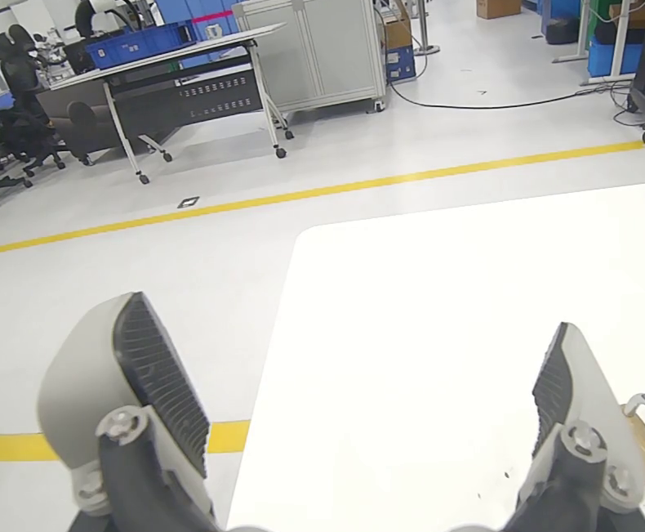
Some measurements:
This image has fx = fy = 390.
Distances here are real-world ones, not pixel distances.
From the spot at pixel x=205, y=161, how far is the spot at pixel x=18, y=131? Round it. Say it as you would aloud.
two hundred twenty-five centimetres
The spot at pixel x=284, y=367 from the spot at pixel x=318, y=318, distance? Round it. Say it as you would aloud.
six centimetres
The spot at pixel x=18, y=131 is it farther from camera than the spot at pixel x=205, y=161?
yes
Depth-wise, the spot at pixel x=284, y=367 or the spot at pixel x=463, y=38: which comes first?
the spot at pixel x=284, y=367
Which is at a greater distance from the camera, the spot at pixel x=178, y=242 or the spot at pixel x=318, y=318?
the spot at pixel x=178, y=242
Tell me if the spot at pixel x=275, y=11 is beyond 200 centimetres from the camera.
yes
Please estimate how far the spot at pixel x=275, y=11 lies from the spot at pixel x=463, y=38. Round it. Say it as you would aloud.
two hundred sixty-seven centimetres
